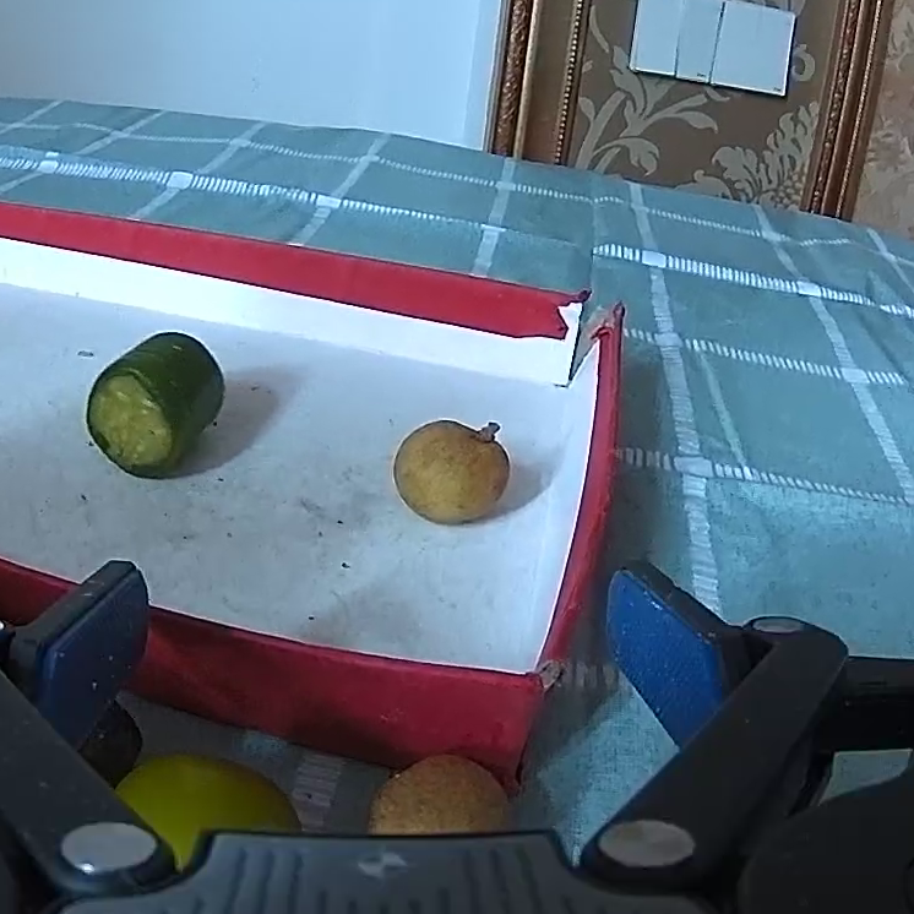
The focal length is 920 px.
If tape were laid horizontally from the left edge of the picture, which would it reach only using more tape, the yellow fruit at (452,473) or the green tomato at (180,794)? the yellow fruit
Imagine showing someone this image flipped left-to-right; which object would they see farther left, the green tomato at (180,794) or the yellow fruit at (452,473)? the yellow fruit
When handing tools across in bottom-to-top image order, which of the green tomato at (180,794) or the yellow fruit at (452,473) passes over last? the yellow fruit
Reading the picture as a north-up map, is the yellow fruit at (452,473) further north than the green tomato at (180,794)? yes
